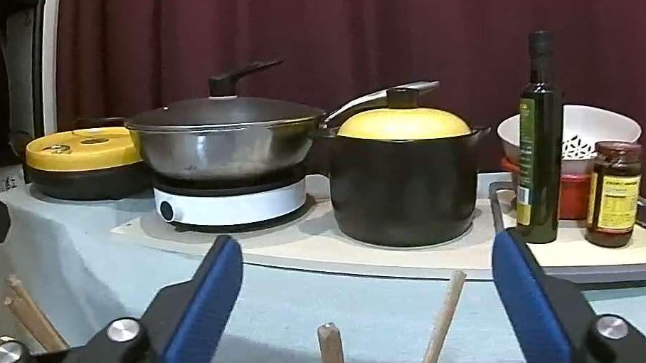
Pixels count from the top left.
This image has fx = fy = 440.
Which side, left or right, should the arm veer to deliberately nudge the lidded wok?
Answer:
left
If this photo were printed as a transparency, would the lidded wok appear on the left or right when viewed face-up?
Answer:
left
